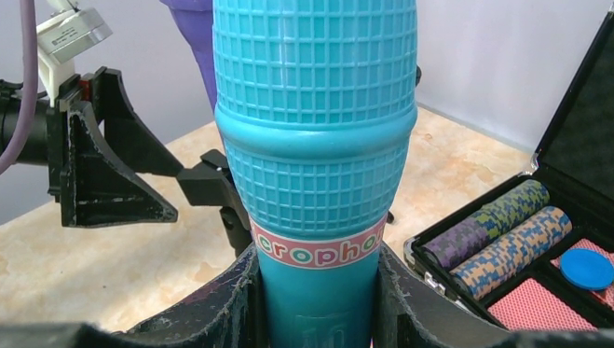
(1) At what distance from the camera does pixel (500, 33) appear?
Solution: About 57.1cm
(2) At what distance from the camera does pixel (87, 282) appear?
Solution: About 52.7cm
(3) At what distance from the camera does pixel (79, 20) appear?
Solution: About 30.6cm
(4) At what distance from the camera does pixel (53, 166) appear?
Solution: About 33.3cm
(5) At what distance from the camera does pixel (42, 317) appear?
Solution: About 49.4cm
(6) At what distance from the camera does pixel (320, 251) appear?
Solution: About 9.4cm
